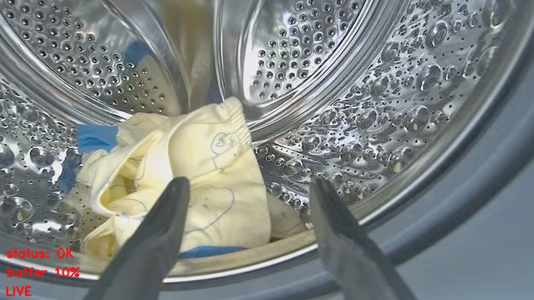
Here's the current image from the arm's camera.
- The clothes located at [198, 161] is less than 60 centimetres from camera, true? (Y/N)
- Y
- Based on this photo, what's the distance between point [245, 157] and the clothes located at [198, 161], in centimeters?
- 5.3 centimetres
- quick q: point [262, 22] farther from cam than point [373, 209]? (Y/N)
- Y
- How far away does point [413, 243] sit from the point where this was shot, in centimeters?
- 16.1 centimetres
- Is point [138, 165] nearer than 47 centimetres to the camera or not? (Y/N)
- Y
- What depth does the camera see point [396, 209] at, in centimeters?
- 18.0 centimetres
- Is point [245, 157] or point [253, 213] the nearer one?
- point [253, 213]
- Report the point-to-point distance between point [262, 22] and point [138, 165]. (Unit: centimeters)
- 20.5 centimetres
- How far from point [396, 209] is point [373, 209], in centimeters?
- 1.3 centimetres
